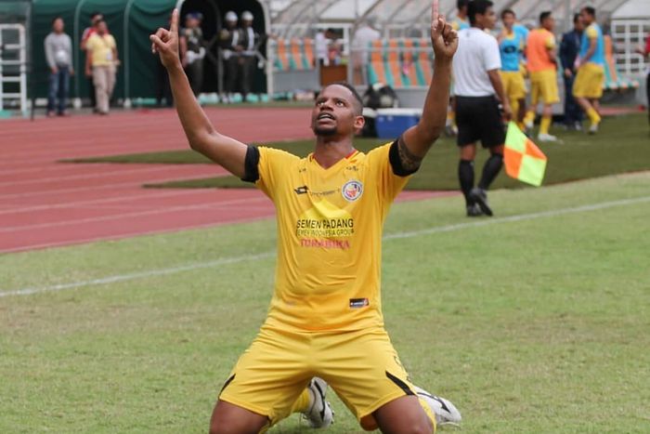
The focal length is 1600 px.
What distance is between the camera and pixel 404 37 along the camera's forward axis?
109ft

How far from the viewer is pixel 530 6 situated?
3588 cm

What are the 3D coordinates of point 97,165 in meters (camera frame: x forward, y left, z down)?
(22.98, 3.27, -0.74)

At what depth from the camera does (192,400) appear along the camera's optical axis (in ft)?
25.2

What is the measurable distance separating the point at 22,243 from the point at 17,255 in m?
1.05

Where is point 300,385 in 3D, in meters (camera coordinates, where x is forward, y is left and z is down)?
(6.52, 0.10, 0.69)

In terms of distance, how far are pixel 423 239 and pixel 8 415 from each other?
6.98 m

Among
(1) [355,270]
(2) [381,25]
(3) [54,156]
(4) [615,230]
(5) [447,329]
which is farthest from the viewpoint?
(2) [381,25]

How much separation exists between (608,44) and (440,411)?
31.7 m

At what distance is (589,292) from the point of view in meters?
10.8

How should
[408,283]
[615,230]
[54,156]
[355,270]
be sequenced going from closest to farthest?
[355,270], [408,283], [615,230], [54,156]

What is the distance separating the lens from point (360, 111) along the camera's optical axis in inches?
263

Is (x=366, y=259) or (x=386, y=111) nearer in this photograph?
(x=366, y=259)

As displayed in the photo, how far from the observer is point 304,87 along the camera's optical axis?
152ft

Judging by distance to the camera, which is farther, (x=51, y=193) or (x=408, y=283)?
(x=51, y=193)

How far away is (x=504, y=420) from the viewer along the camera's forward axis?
713 cm

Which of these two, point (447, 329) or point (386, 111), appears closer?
point (447, 329)

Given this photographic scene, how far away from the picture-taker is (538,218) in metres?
15.3

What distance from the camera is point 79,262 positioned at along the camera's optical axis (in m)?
12.8

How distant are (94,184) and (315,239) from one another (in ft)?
45.9

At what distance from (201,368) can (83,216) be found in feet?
27.9

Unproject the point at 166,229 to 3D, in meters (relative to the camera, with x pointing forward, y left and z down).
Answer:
(15.23, 1.51, 0.12)

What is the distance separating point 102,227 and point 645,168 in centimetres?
818
